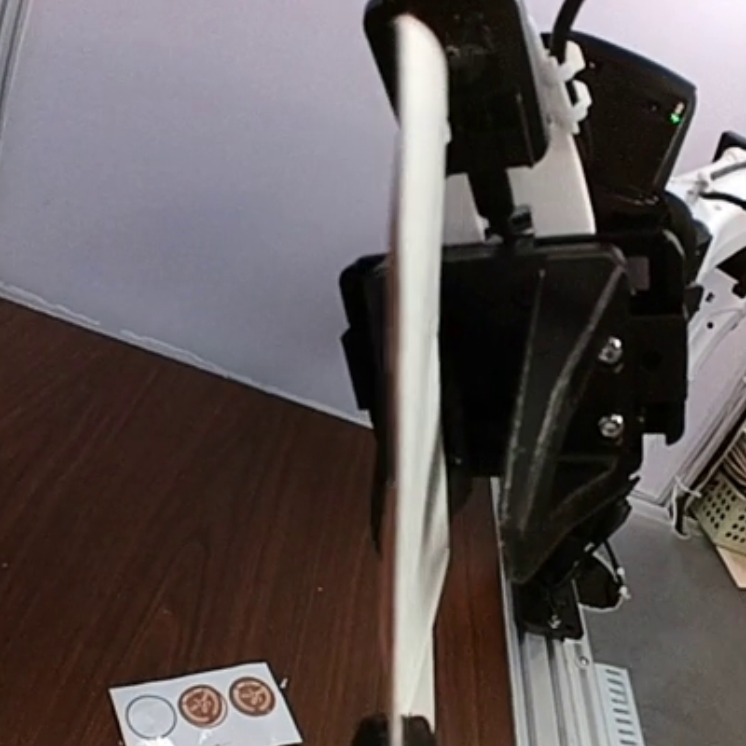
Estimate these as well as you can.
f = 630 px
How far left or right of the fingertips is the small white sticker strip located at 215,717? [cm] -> left 11.5 centimetres
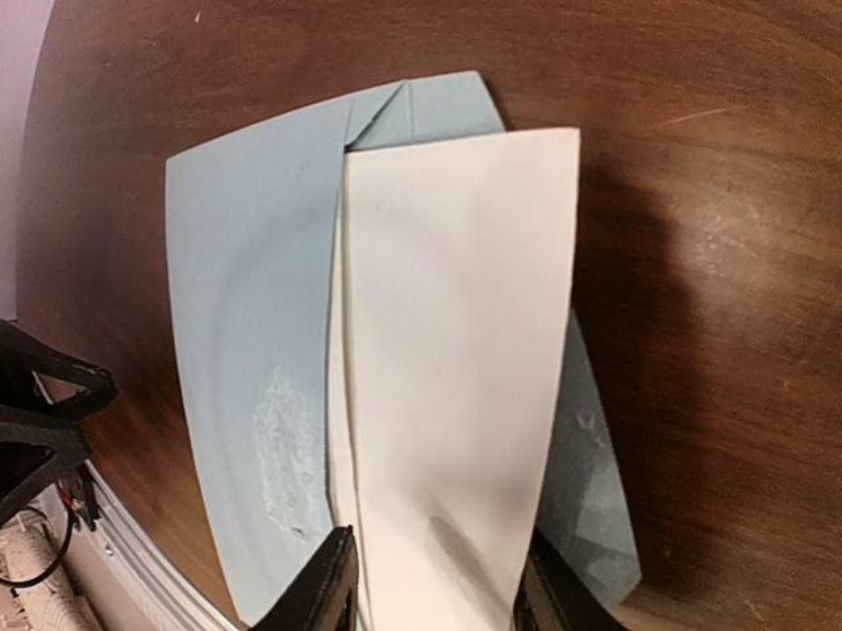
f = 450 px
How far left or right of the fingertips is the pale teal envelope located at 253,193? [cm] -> left 5.5 centimetres
